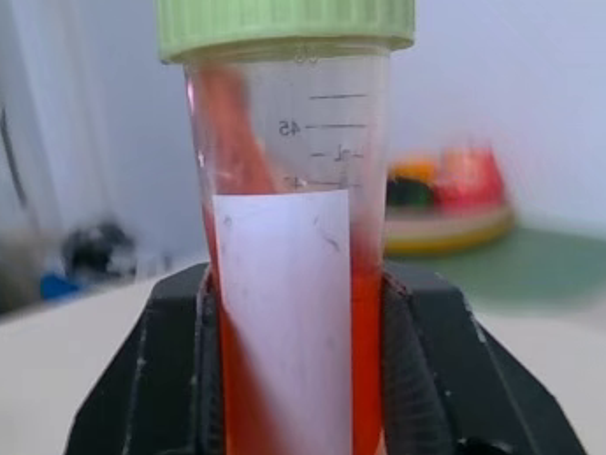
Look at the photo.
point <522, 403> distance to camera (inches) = 2.9
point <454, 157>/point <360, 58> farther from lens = point <454, 157>
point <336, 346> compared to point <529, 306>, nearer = point <336, 346>
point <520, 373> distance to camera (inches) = 2.9
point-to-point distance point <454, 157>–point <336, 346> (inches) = 25.8
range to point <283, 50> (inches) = 3.0
